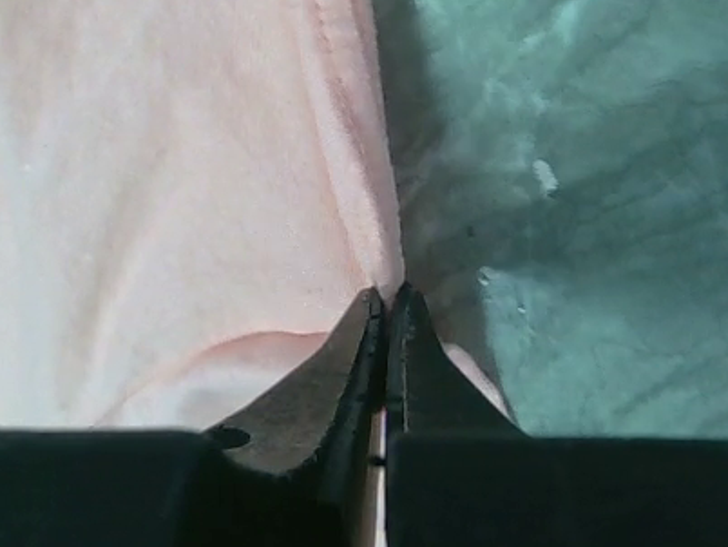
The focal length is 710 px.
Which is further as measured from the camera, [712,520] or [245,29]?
[245,29]

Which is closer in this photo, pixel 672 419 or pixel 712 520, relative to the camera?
pixel 712 520

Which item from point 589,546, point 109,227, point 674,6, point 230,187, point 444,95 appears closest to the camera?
point 589,546

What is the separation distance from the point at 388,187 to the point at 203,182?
0.048m

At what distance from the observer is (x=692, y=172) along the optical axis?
0.433 ft

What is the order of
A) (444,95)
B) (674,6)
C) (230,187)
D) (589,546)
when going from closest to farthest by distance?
(589,546)
(674,6)
(444,95)
(230,187)

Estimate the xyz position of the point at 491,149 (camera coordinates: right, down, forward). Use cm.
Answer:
(2.7, -2.6, 14.6)

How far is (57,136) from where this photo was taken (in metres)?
0.190

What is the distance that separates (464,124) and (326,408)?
79mm

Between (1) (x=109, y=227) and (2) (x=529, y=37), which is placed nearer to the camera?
(2) (x=529, y=37)

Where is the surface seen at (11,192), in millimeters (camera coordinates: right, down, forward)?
(-100, -23, 207)

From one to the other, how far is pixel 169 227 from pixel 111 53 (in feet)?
0.148

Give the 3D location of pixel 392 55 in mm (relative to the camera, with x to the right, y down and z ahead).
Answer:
(6, -45, 145)

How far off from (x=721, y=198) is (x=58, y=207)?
0.552 feet

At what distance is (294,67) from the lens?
0.152 m

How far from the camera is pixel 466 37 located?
5.40 inches

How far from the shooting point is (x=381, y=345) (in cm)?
11.7

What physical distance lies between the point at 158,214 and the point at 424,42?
0.281 ft

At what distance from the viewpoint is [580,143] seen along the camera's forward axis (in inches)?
5.43

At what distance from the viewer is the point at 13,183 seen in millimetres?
205

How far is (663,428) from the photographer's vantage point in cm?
16.0

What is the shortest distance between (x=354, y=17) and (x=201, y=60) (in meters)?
0.040

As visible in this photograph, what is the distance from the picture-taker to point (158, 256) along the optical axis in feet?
0.635
